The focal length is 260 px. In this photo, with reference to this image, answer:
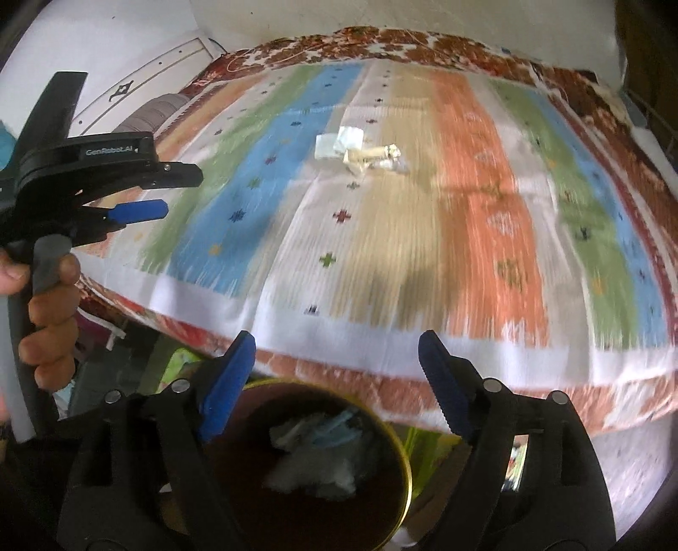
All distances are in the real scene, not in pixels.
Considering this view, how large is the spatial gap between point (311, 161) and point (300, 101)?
0.899ft

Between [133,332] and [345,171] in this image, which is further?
[133,332]

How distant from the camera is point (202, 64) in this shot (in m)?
0.941

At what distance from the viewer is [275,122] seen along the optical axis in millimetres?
461

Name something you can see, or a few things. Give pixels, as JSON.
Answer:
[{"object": "bin", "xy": [405, 449]}]

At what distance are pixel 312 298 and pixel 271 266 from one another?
6.0 cm

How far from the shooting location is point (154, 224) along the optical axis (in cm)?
35.0

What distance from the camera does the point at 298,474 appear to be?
30.8 centimetres

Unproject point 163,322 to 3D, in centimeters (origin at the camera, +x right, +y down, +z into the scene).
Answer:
(-23.7, 7.5, 29.5)

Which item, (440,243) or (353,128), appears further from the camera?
(353,128)

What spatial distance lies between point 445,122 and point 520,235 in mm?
260

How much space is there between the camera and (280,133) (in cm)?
43.1

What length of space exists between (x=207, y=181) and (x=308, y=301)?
298 millimetres

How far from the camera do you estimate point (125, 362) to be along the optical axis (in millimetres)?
665

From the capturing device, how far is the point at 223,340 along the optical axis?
0.820 feet

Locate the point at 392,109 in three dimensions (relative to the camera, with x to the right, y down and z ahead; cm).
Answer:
(10.6, -30.0, 42.2)

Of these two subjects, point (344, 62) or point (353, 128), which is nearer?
point (353, 128)

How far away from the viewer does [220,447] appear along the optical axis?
0.260m
